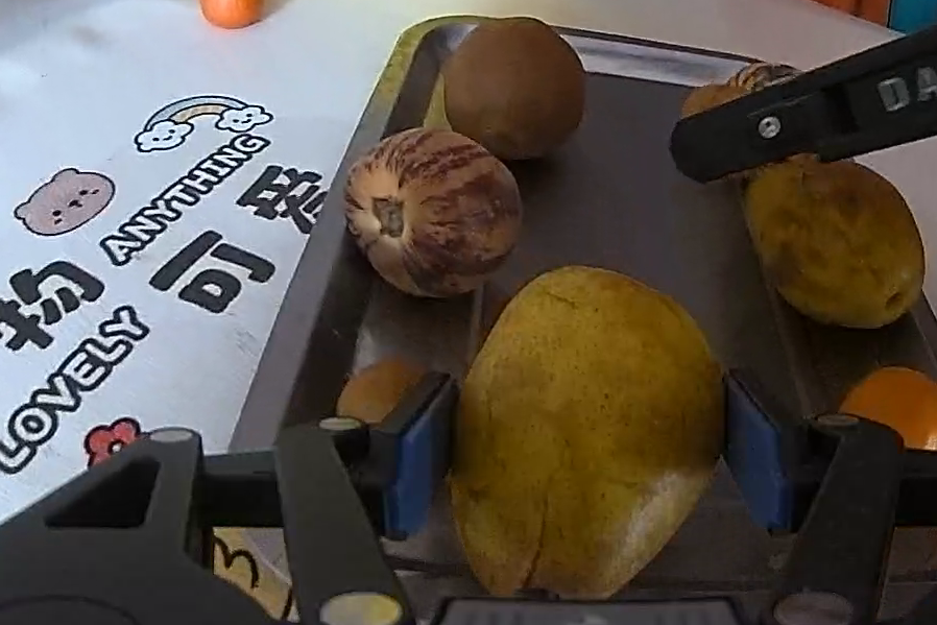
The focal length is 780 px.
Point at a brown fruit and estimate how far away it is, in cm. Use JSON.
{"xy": [432, 205], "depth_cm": 21.2}
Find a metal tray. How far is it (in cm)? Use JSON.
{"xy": [611, 199], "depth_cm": 29.9}
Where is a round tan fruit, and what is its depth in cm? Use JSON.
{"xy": [838, 242], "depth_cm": 23.0}
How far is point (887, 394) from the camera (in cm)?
19.6
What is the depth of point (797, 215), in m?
0.242
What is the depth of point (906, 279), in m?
0.231
